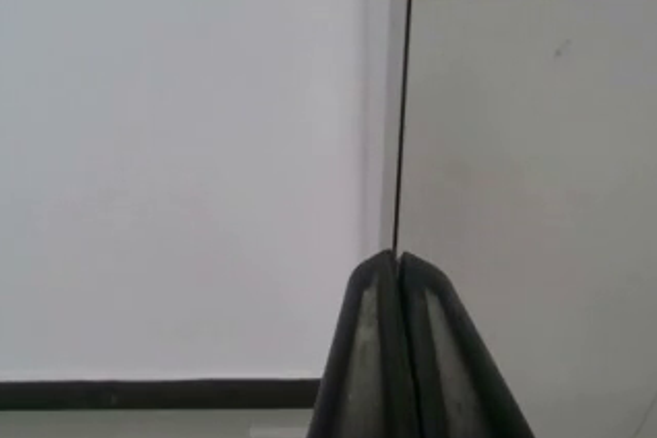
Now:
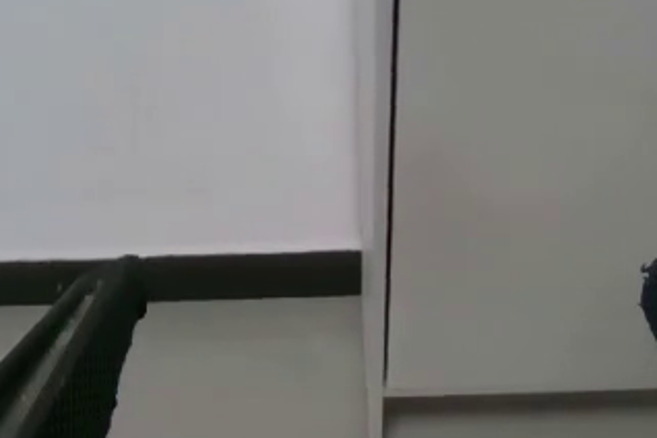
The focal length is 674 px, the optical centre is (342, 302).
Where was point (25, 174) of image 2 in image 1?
[97, 324]
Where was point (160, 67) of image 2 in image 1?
[211, 259]
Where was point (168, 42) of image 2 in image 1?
[219, 243]
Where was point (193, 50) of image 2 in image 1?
[238, 249]
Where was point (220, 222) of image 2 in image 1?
[250, 356]
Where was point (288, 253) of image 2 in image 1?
[304, 378]
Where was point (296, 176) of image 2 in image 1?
[314, 328]
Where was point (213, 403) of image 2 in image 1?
out of view
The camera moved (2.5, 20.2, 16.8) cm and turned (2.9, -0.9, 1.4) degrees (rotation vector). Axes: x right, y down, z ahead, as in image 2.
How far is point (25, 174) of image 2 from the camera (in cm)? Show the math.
Same point in image 1: (97, 324)
Lens distortion: small
With the camera's turn undone = (97, 324) rotated by (-2.9, 0.9, -1.4) degrees = (109, 364)
Parallax in y = 364 − 174 = 190 px
Pixels from centre = 364 − 302 = 62 px
Depth = (focal length × move down − pixels from centre × move ahead) ÷ parallax = (674 × 20.2 − 62 × 16.8) ÷ 190 = (13614.8 − 1041.6) ÷ 190 = 12573.2 ÷ 190 = 66.2 cm
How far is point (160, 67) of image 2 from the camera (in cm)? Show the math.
Same point in image 1: (211, 259)
Lens distortion: small
With the camera's turn undone = (211, 259) rotated by (-2.9, 0.9, -1.4) degrees = (222, 296)
Parallax in y = 296 − 67 = 229 px
Pixels from centre = 296 − 302 = -6 px
Depth = (focal length × move down − pixels from centre × move ahead) ÷ parallax = (674 × 20.2 − (-6) × 16.8) ÷ 229 = (13614.8 − (-100.8)) ÷ 229 = 13715.6 ÷ 229 = 59.9 cm
